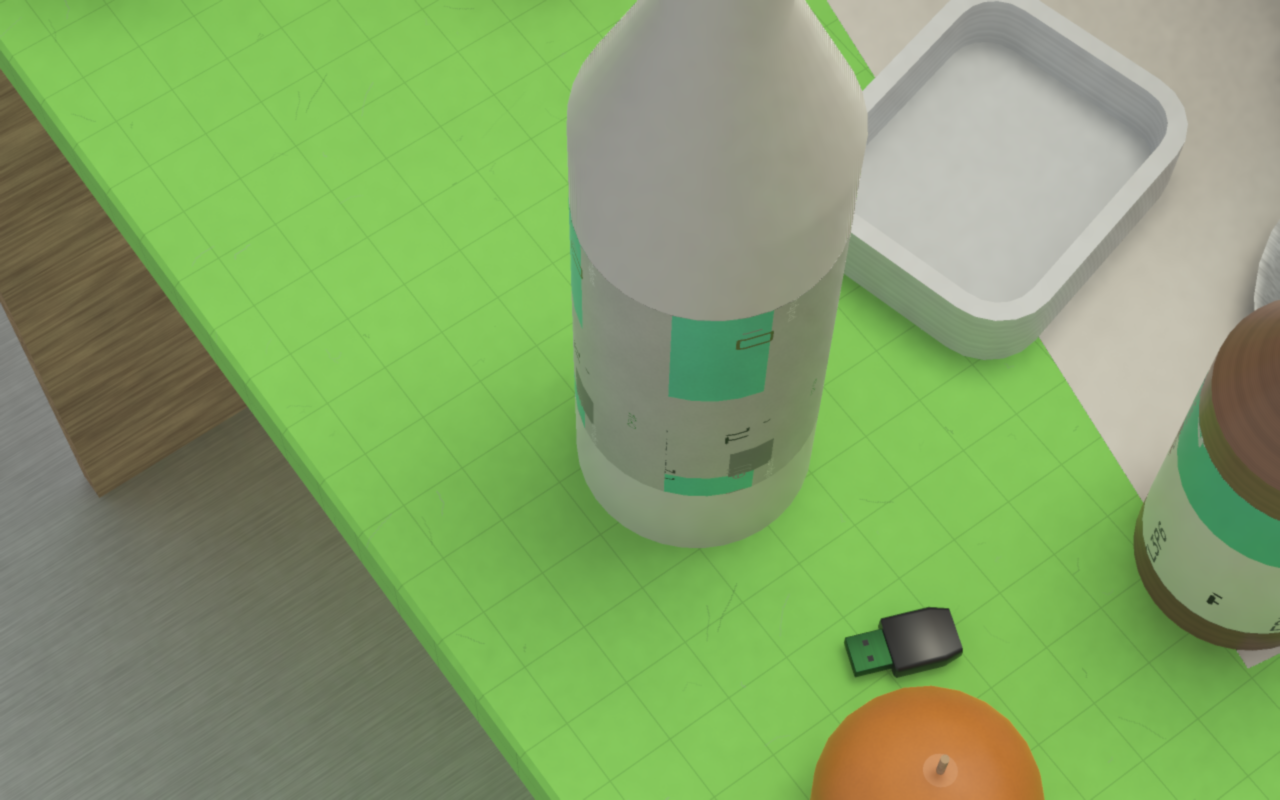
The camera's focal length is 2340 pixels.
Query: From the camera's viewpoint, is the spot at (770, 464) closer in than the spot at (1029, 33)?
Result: Yes
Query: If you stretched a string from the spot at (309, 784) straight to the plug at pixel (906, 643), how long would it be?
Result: About 0.796 m
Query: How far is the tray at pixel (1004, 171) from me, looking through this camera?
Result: About 0.798 m
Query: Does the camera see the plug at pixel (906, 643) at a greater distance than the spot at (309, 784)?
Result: No
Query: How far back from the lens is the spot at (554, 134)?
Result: About 0.807 m
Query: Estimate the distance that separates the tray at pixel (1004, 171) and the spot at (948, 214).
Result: About 0.027 m
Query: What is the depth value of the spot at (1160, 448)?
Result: About 0.755 m
